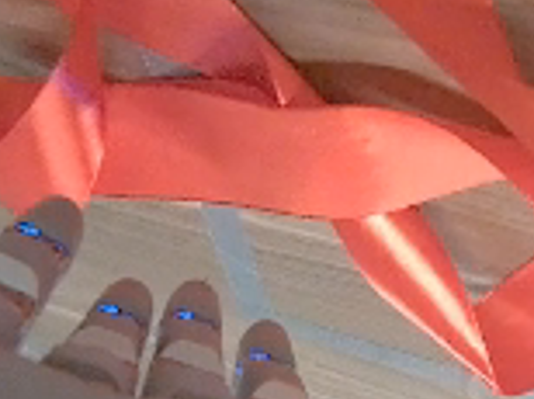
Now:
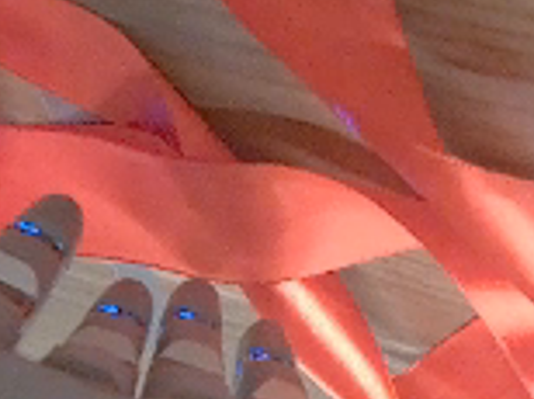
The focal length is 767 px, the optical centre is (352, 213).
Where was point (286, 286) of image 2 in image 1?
[372, 219]
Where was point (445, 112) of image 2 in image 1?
[526, 52]
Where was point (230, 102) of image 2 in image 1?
[323, 52]
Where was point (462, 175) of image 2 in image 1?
out of view
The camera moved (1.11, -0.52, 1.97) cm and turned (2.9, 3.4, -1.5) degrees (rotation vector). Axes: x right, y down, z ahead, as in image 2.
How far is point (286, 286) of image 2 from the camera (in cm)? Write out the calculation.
In image 1: (372, 219)
Lens distortion: small, but non-square pixels can throw off triangulation
Depth: about 21.5 cm
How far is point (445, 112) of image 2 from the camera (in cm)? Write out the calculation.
In image 1: (526, 52)
Lens distortion: small, but non-square pixels can throw off triangulation
Depth: about 18.6 cm
